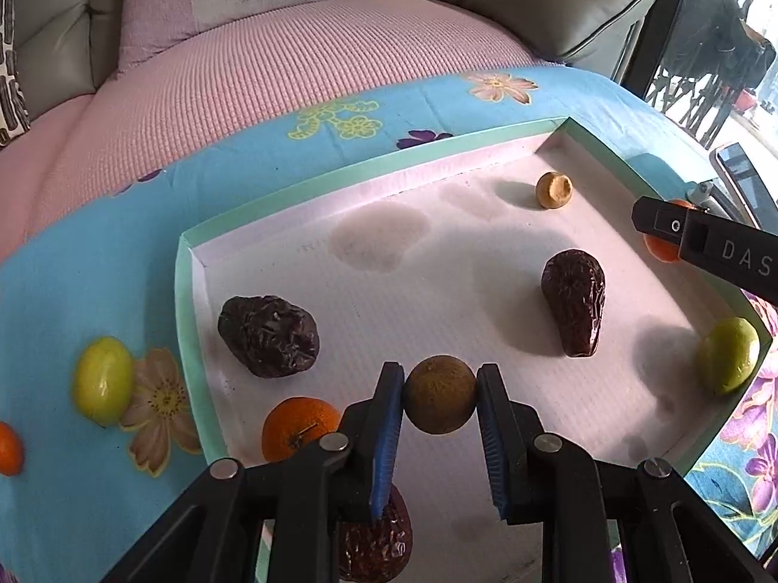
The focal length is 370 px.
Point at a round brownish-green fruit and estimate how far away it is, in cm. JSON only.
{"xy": [440, 393], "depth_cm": 11.0}
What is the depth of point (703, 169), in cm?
30.5
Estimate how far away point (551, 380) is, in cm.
17.2
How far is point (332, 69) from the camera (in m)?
0.345
